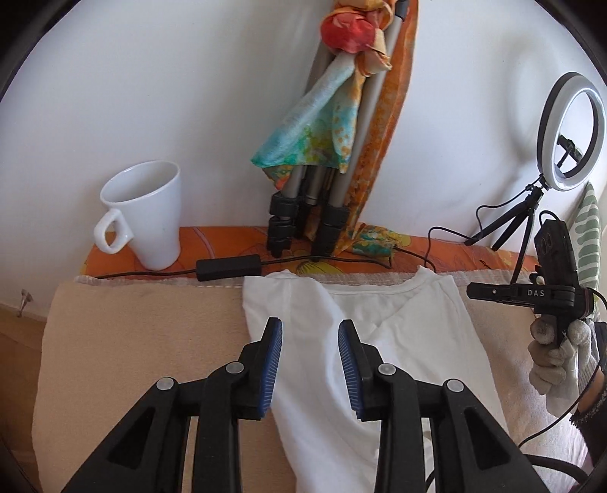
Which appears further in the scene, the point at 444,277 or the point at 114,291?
the point at 444,277

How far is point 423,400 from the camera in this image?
63mm

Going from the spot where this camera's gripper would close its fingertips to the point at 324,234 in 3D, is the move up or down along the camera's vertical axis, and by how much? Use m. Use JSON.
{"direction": "up", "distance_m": 0.062}

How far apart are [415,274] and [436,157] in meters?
0.161

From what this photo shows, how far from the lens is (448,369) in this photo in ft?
0.607

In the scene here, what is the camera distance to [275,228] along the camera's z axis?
8.83 inches

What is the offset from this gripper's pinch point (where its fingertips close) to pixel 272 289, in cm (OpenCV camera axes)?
(-2.8, -1.1, 6.3)

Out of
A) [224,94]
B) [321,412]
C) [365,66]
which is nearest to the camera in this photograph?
[365,66]

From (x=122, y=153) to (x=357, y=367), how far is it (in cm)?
28.6

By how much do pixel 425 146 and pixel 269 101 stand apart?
193 millimetres

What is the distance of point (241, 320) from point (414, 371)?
0.529 feet

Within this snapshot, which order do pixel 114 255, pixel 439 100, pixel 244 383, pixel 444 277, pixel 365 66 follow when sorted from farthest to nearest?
pixel 444 277
pixel 114 255
pixel 439 100
pixel 365 66
pixel 244 383

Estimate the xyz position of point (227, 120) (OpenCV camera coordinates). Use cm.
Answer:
(-7.6, -13.7, 18.8)

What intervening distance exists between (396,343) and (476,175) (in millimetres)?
293

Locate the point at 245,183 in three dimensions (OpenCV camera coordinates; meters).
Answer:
(-0.068, -0.088, 0.248)

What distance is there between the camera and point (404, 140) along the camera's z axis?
0.758 feet

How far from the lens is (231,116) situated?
0.186 meters

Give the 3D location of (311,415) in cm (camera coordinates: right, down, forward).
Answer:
(0.4, 11.0, 14.2)

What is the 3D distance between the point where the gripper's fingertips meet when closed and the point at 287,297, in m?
0.061

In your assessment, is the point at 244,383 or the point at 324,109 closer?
the point at 244,383

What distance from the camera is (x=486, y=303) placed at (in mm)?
271

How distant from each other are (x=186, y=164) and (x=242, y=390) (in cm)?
23.1

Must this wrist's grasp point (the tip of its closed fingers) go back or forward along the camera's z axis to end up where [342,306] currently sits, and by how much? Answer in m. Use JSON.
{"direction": "forward", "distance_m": 0.081}

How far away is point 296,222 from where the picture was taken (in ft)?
0.861

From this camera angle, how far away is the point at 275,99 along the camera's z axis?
7.14 inches

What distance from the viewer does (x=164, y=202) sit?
167 millimetres
